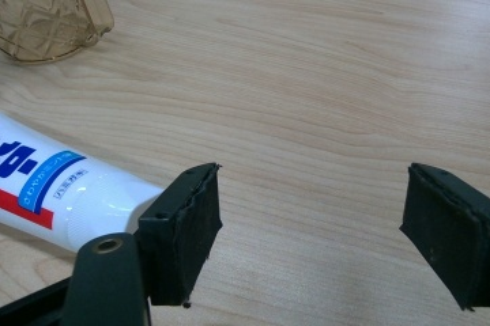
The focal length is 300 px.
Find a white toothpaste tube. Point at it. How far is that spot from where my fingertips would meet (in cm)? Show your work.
Where the fingertips would meet: at (310, 180), depth ≈ 11.2 cm
White toothpaste tube: at (71, 200), depth ≈ 11.6 cm
Forward = object depth - fingertip depth = 11.6 - 11.2 = 0.4 cm
Right of the fingertips ≈ -9.4 cm
Down from the fingertips ≈ 0.8 cm
Distance = sqrt(forward^2 + right^2 + down^2) = sqrt(0.4^2 + (-9.4)^2 + 0.8^2) = 9.4 cm
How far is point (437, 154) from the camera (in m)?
0.180
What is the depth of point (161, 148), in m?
0.179
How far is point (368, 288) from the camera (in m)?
0.134
